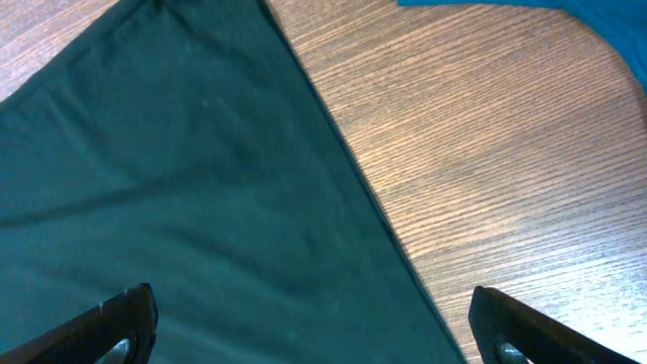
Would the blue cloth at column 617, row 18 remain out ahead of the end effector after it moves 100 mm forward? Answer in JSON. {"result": true}
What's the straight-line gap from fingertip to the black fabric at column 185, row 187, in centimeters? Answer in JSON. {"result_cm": 19.1}
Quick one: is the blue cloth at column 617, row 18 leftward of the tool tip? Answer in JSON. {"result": false}
